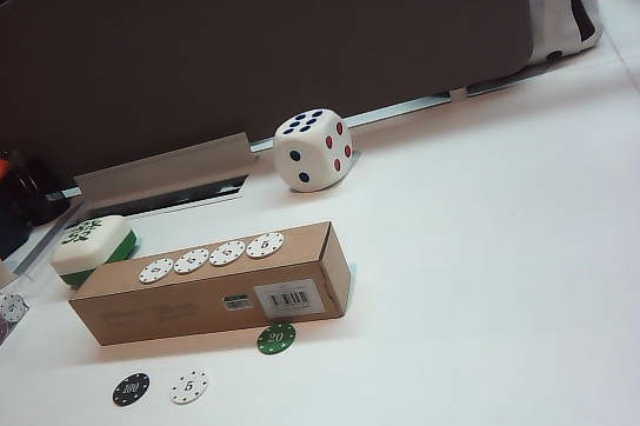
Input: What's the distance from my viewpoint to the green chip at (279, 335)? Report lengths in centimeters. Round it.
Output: 51 centimeters
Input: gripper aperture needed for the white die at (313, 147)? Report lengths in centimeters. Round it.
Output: 10 centimeters
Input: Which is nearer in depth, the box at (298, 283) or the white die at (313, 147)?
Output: The box
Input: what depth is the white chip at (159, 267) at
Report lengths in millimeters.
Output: 558 millimeters
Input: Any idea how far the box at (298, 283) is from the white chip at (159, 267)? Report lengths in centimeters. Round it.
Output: 16 centimeters
